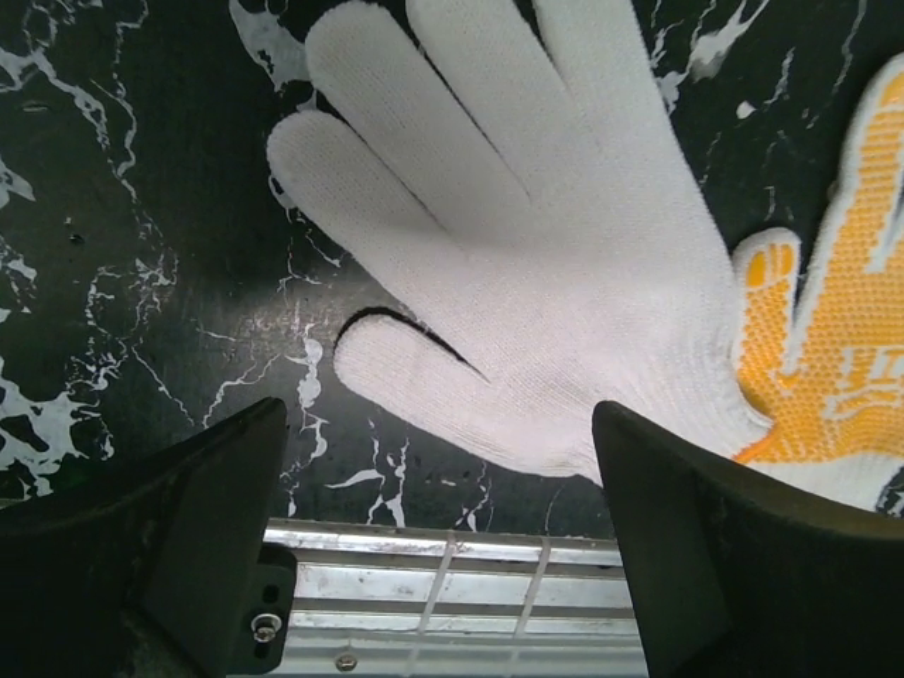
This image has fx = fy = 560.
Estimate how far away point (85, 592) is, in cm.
6.7
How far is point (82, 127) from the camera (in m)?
0.160
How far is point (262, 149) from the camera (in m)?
0.171
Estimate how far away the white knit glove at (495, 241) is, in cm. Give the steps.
Real span ≈ 11.6 cm
Opposite edges: (377, 280), (693, 179)
Span in the image = √((693 − 377)² + (280 − 179)²) = 332 px
Distance from the camera = focal length × real span / span in the image = 560 × 11.6 / 332 = 19.6 cm
